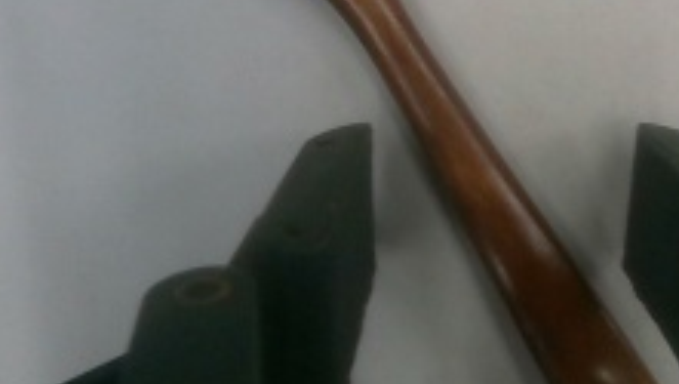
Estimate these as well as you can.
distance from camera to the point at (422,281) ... 4.5 inches
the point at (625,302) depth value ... 4.2 inches
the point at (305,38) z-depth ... 4.4 inches
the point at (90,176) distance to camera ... 4.8 inches
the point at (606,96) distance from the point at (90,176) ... 3.5 inches
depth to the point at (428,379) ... 4.6 inches
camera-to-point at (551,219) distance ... 4.3 inches
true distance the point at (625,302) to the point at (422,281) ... 1.3 inches
